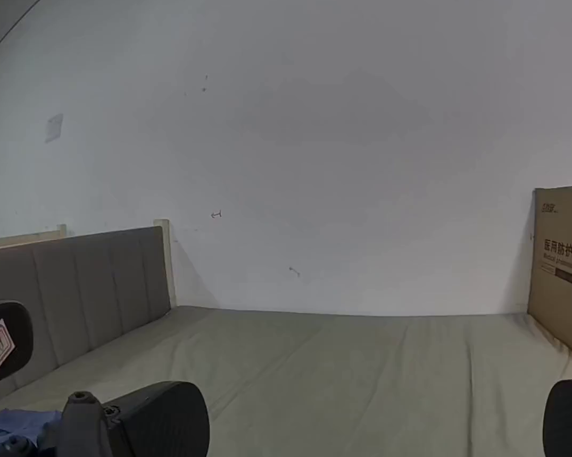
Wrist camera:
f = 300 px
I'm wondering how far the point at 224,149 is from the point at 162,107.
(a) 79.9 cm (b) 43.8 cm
(b) 43.8 cm
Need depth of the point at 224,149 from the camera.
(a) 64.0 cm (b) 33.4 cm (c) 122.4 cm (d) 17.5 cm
(c) 122.4 cm
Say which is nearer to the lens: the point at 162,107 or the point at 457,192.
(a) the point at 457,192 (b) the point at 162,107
(a) the point at 457,192
